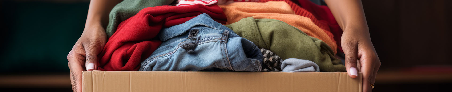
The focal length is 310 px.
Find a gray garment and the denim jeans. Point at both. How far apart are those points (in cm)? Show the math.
Gray garment: pixel (299, 65), depth ≈ 47.3 cm
Denim jeans: pixel (203, 49), depth ≈ 46.9 cm
Difference in the image plane ≈ 15.0 cm
Depth difference = 47.3 − 46.9 = 0.4 cm
Straight-line distance = √(difference in the image plane² + depth difference²) = √(15.0² + 0.4²) = 15.0 cm
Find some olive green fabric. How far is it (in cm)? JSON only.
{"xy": [287, 41], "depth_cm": 54.3}
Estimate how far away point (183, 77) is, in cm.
46.1
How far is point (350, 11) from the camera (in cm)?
70.1
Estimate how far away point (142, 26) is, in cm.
51.3
